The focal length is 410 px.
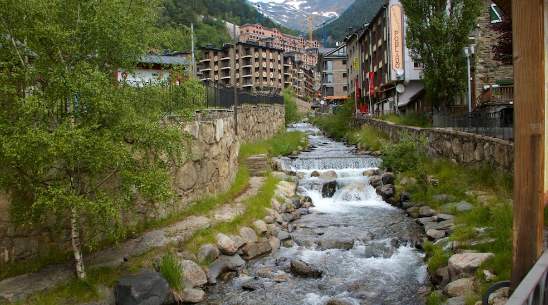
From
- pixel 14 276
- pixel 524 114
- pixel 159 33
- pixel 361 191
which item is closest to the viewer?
pixel 524 114

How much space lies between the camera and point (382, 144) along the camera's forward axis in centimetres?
2679

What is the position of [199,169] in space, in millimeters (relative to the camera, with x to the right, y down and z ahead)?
(-2430, 561, 13164)

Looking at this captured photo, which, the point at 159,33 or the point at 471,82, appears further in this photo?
the point at 471,82

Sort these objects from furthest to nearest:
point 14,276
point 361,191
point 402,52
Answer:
point 402,52 → point 361,191 → point 14,276

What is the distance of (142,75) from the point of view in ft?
34.3

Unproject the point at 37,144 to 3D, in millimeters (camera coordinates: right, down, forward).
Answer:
(-3945, -130, 6767)

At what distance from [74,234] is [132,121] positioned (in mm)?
2510

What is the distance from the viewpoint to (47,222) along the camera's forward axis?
855 centimetres

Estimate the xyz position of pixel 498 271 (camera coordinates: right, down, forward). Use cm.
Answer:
(411, 218, 739)

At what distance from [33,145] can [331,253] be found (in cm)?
799

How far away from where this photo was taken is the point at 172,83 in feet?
32.0

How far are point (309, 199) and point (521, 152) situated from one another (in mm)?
14942

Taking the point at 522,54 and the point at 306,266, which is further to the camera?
the point at 306,266

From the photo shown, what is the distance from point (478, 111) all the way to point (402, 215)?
659 centimetres

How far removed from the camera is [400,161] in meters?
16.9

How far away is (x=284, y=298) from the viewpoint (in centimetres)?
880

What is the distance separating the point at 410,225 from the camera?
13.8m

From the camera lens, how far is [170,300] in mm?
8635

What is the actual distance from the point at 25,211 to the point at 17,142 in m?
1.86

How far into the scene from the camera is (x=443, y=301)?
24.6 ft

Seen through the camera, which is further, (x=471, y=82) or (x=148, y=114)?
(x=471, y=82)

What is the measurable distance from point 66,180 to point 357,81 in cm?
4866
